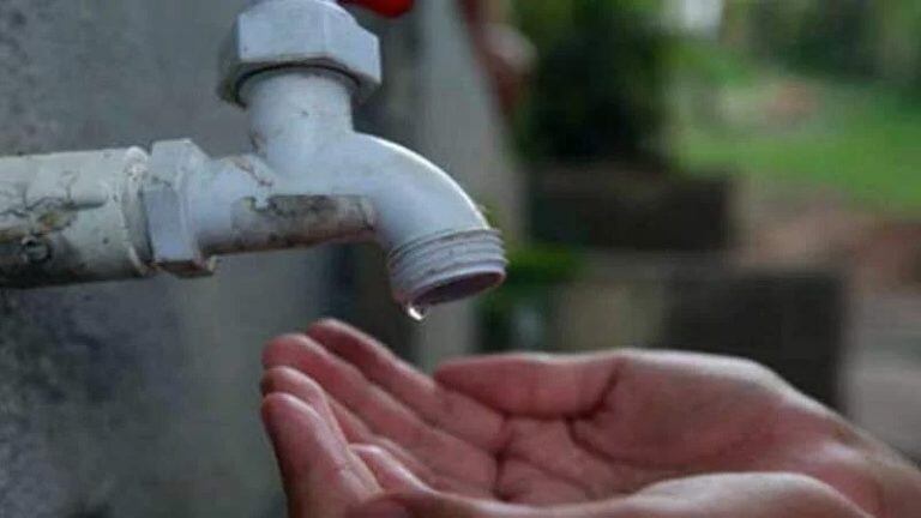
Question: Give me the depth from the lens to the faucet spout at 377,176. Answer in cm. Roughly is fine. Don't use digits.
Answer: fifty-three centimetres

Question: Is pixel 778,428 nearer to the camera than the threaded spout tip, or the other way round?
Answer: the threaded spout tip

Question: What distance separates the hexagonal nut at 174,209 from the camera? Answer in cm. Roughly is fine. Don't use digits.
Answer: fifty-two centimetres

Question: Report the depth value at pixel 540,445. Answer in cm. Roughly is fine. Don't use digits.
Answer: sixty-nine centimetres

